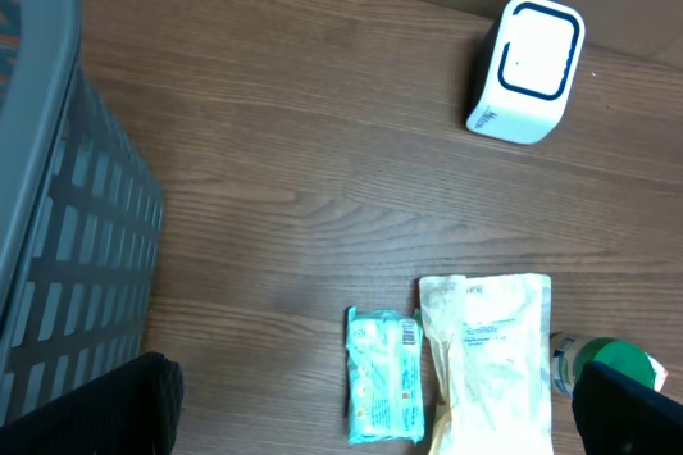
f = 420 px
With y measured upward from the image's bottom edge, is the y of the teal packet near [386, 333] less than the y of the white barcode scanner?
yes
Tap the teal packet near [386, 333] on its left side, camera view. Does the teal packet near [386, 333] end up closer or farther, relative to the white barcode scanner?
closer
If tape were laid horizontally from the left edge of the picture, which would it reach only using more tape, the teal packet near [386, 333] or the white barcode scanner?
the white barcode scanner
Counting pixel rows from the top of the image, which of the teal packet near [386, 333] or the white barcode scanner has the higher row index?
the teal packet
